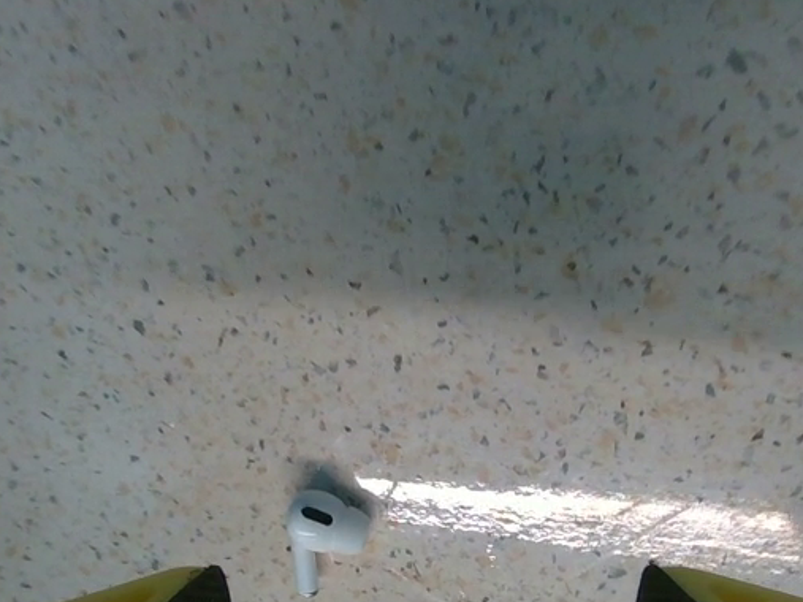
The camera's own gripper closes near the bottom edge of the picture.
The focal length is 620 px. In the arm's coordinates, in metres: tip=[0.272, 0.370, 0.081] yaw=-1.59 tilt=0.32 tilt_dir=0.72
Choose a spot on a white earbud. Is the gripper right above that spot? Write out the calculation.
White earbud: pixel (322, 525)
Where the gripper would land: (487, 450)
Gap right in the picture ~ -0.040 m
Gap up in the picture ~ -0.018 m
Picture right, in the arm's axes = (cos(yaw), sin(yaw)) = (cos(-1.59), sin(-1.59)) = (-0.019, -1.000)
Picture up, in the arm's axes = (-sin(yaw), cos(yaw)) = (1.000, -0.019)
Move = gap right * picture right + gap up * picture up = -0.040 * (-0.019, -1.000) + (-0.018) * (1.000, -0.019) = (-0.017, 0.040) m
New position = tip + move = (0.272, 0.370) + (-0.017, 0.040) = (0.255, 0.410) m
Length of the move = sqrt((-0.017)**2 + 0.040**2) = 0.043 m
Lined up (within 0.02 m)? 0.043 >= 0.02, so no
